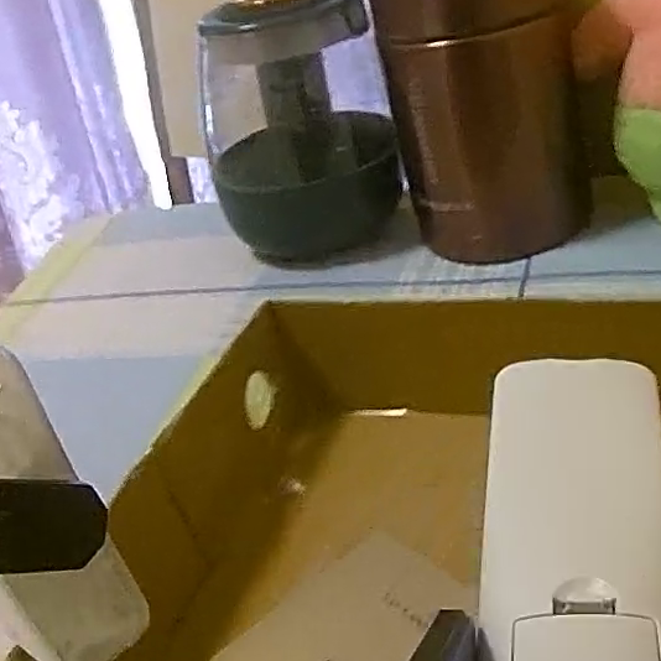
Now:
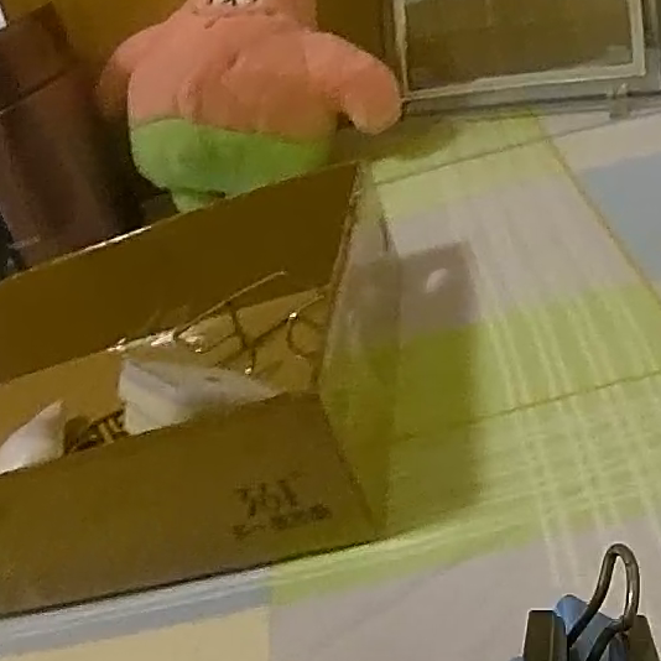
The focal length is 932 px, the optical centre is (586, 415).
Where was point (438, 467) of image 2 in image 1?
out of view
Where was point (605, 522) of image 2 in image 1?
out of view
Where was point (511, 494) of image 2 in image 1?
out of view
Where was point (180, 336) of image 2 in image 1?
out of view
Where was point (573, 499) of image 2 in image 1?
out of view
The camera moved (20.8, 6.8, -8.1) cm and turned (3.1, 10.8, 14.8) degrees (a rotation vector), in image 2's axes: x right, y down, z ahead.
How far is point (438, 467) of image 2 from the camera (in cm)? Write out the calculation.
Same point in image 1: out of view, so can't triangulate
Estimated depth ≈ 34.1 cm
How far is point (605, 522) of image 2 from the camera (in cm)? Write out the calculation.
Same point in image 1: out of view, so can't triangulate
Estimated depth ≈ 30.1 cm
